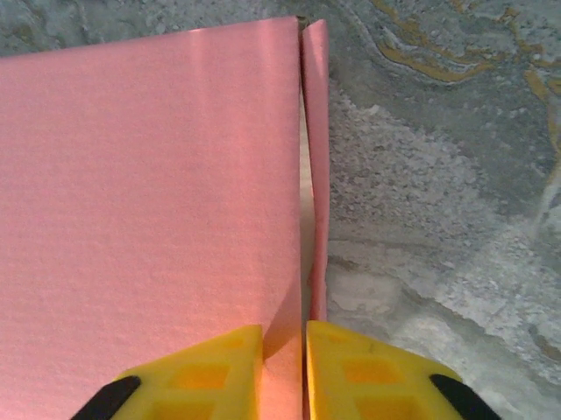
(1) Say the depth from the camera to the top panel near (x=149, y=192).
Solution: roughly 11.5 centimeters
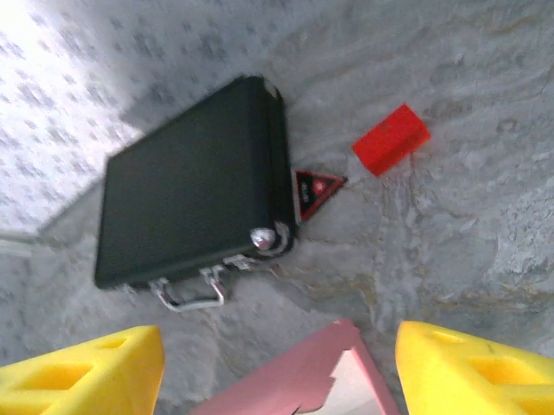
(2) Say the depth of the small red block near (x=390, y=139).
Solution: roughly 30.2 centimeters
